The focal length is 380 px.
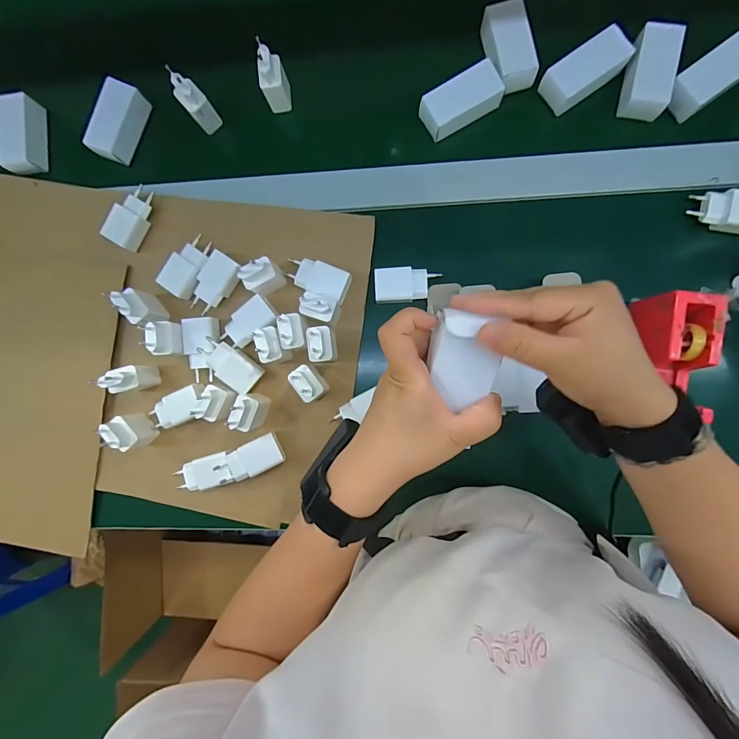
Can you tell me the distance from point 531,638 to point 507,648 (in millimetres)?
13

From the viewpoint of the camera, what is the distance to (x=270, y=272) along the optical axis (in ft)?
1.420

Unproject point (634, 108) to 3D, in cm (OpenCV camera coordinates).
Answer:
(30.7, -30.3, 43.7)

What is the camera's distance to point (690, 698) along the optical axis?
0.139 metres

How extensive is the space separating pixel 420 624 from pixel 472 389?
13.8 centimetres

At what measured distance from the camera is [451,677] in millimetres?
168

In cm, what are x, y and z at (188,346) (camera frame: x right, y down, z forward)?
(-22.3, -2.8, 46.4)

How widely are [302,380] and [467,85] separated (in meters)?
0.396

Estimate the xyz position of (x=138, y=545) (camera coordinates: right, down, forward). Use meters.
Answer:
(-0.507, 0.385, 0.826)

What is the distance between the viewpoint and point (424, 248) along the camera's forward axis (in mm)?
478

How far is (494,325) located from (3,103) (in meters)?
0.696

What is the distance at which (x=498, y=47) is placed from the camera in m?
0.442

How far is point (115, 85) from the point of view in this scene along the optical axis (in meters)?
0.475

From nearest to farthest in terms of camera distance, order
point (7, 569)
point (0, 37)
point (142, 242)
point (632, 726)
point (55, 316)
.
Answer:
point (632, 726) < point (142, 242) < point (55, 316) < point (0, 37) < point (7, 569)

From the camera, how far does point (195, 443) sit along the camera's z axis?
1.630ft

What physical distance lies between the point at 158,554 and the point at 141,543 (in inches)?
3.18

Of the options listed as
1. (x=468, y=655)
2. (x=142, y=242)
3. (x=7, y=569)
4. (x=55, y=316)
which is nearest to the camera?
(x=468, y=655)

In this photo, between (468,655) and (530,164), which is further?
(530,164)

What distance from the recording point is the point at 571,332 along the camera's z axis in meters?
0.217

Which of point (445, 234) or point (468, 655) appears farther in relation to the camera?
point (445, 234)

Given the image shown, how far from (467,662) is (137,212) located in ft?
1.823

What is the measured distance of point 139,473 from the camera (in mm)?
493

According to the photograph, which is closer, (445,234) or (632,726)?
(632,726)
